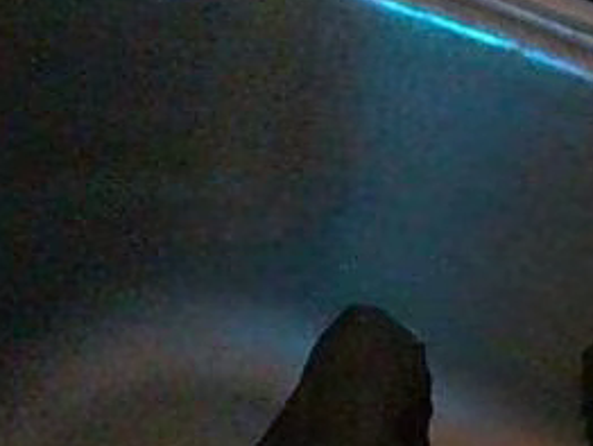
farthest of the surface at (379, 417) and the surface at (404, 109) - the surface at (404, 109)
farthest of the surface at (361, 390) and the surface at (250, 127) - the surface at (250, 127)
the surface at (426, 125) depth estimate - 32.5 centimeters
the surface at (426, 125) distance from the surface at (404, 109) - 1.0 centimeters
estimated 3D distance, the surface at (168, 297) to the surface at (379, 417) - 28.8 centimeters
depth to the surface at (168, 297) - 36.1 centimeters
